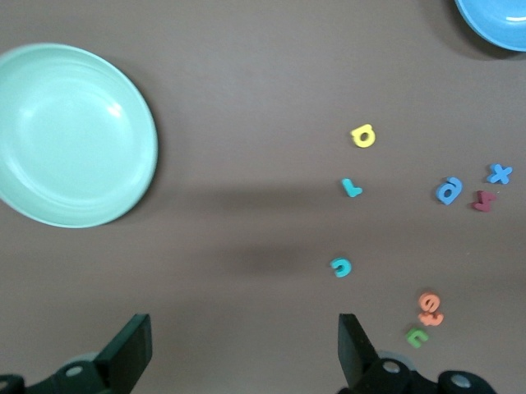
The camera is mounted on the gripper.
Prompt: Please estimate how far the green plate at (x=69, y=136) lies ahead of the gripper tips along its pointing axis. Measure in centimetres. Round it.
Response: approximately 21 cm

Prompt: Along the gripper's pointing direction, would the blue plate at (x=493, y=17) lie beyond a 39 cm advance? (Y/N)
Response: N

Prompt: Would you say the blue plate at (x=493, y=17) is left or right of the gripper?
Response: right

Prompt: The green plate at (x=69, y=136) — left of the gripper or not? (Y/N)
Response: Y

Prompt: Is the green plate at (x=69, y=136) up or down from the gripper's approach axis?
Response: up

